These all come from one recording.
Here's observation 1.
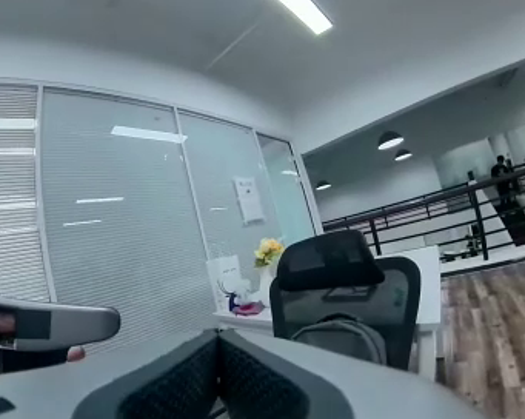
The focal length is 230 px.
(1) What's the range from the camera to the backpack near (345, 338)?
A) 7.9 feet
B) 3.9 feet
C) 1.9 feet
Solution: C
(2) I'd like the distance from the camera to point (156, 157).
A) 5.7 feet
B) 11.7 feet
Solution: A
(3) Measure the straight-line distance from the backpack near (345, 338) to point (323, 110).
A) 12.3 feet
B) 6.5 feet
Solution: A
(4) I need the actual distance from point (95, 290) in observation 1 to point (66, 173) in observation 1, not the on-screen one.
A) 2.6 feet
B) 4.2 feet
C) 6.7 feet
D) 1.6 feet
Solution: A
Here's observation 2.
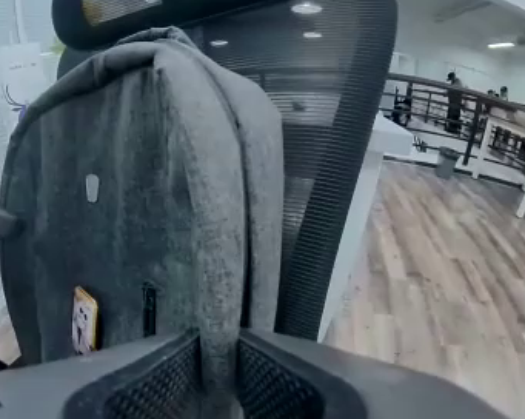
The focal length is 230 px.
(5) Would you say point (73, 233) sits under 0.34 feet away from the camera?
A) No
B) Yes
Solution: A
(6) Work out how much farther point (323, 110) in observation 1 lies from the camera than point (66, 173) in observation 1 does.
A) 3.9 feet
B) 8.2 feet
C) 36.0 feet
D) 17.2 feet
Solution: B
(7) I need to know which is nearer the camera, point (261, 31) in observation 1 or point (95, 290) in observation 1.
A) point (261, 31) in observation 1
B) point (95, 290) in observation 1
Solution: B
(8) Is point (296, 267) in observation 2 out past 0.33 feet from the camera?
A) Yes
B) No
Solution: A
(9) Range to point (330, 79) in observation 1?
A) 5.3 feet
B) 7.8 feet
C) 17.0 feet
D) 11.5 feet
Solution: D
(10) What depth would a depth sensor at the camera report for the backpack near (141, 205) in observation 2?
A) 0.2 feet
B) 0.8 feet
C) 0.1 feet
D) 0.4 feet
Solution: D
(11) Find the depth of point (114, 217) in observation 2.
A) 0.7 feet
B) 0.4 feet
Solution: B
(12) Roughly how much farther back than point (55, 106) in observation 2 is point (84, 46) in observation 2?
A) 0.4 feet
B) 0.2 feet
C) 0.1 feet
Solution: A
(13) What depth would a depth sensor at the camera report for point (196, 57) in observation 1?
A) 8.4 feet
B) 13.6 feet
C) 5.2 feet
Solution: A
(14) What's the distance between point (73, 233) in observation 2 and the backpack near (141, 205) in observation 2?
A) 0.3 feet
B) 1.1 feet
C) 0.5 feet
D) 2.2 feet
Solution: A
